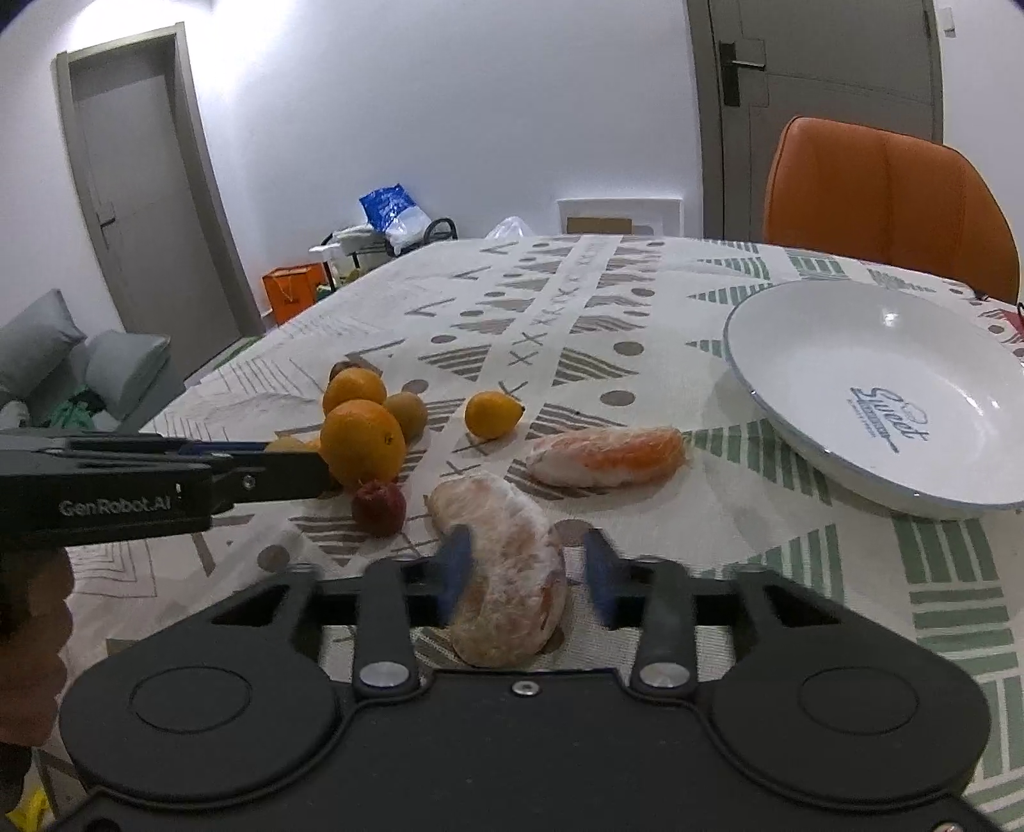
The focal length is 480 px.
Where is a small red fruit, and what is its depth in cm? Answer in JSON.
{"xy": [378, 504], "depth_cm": 19.0}
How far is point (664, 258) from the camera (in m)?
0.413
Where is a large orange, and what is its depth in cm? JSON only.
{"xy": [357, 383], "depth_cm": 24.4}
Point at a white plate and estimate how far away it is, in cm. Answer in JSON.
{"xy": [890, 391], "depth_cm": 21.4}
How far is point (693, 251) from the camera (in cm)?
42.4
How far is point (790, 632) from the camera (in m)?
0.061
